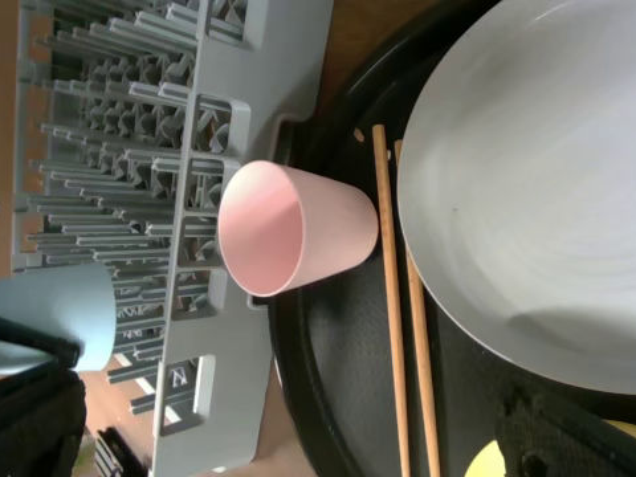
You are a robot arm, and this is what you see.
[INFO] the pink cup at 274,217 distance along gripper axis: 190mm
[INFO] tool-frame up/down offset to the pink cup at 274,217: down 34mm
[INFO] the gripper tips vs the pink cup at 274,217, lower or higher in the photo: lower
